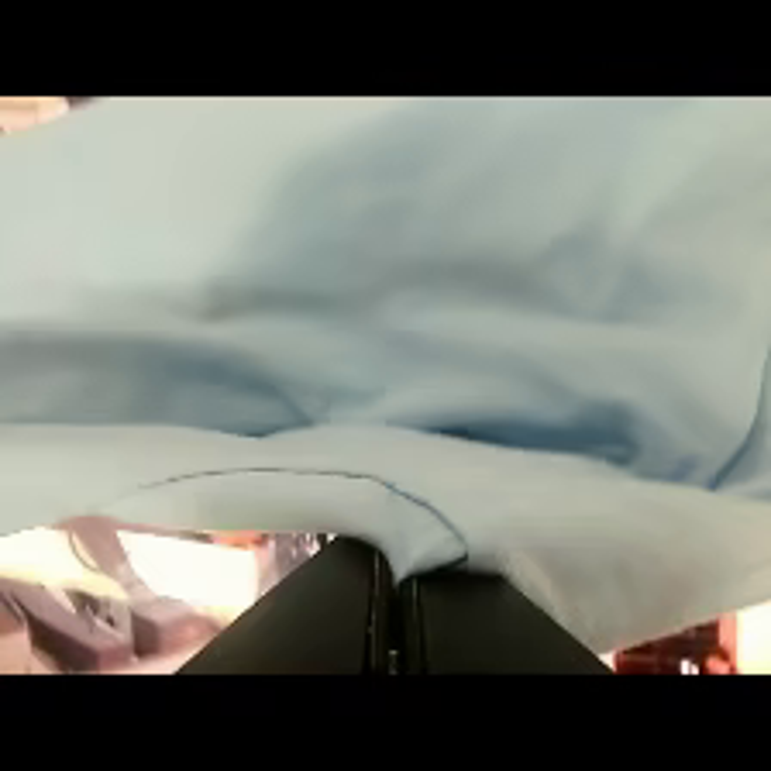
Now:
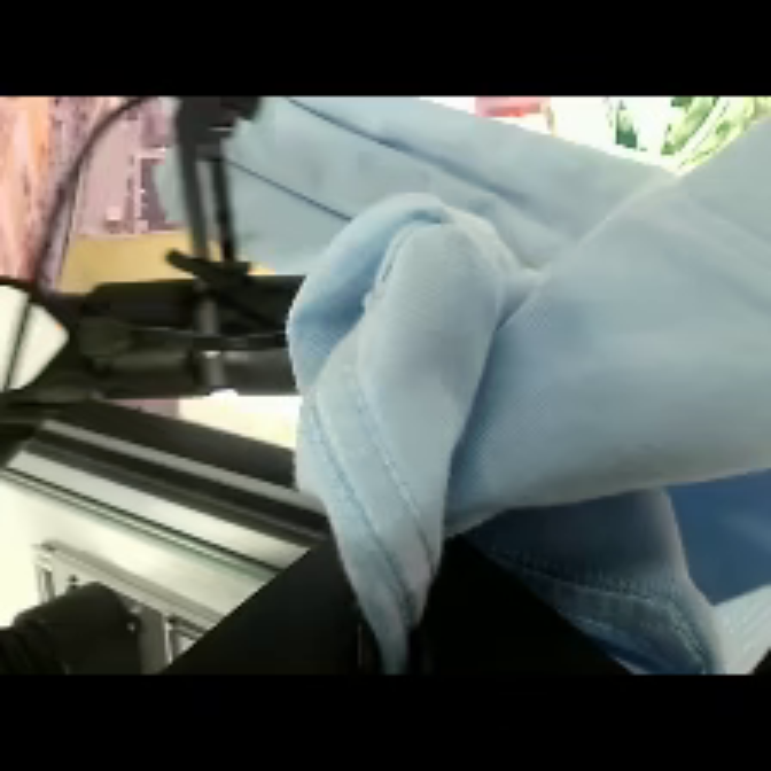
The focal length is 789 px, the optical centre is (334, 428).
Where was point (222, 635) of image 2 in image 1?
on the gripper
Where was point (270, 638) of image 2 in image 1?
on the gripper
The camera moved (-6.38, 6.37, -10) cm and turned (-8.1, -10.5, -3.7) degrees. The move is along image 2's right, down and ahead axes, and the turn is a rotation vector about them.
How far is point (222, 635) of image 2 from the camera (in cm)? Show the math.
Match in image 1: it moves with the camera, so can't triangulate
Estimated depth ≈ 11.5 cm
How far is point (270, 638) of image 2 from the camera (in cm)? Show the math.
Match in image 1: it moves with the camera, so can't triangulate
Estimated depth ≈ 11.2 cm
